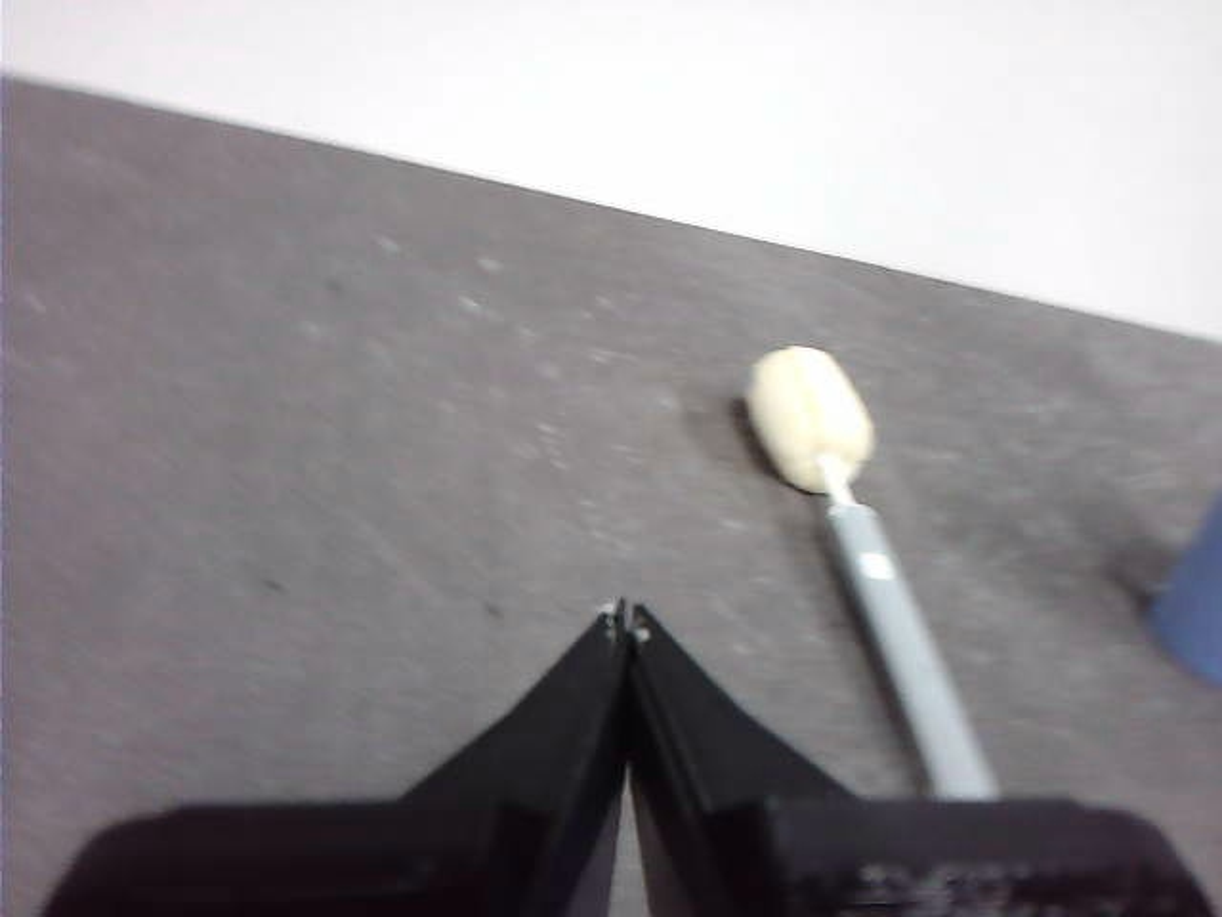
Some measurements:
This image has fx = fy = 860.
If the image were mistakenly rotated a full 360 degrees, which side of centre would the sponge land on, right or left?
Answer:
Right
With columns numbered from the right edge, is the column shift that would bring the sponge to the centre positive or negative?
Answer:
Positive
